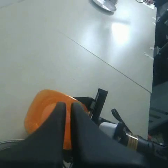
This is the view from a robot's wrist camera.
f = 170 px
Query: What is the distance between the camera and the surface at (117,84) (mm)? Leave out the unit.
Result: 658
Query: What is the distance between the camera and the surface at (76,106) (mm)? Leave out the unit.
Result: 110
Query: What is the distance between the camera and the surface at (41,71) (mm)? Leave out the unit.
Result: 539
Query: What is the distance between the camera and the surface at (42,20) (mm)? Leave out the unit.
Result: 704
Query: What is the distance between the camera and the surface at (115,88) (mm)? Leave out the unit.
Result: 638
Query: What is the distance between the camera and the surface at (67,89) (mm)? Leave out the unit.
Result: 542
